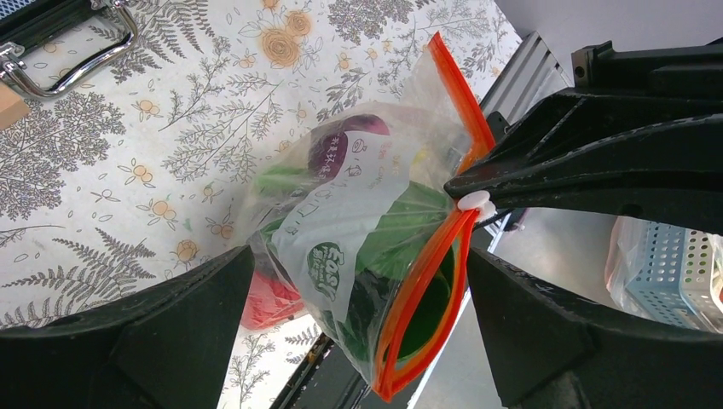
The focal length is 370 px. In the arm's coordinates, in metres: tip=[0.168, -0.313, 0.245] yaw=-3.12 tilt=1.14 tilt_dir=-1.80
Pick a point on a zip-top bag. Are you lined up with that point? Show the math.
Zip-top bag: pixel (342, 204)
Where the gripper would land if it went straight down: (344, 256)
Gap right in the image ≈ 0.007 m
Gap up in the image ≈ 0.027 m
Image right, in the arm's axes = (cos(yaw), sin(yaw)) = (cos(-3.12), sin(-3.12)) = (-1.000, -0.022)
Image up, in the arm's axes = (-sin(yaw), cos(yaw)) = (0.022, -1.000)
Move = gap right * image right + gap up * image up = 0.007 * (-1.000, -0.022) + 0.027 * (0.022, -1.000) = (-0.006, -0.027) m
New position = tip + move = (0.168, -0.313) + (-0.006, -0.027) = (0.162, -0.340) m
Distance to move = sqrt((-0.006)^2 + (-0.027)^2) = 0.028 m
Lined up (within 0.02 m)? 0.028 >= 0.02, so no
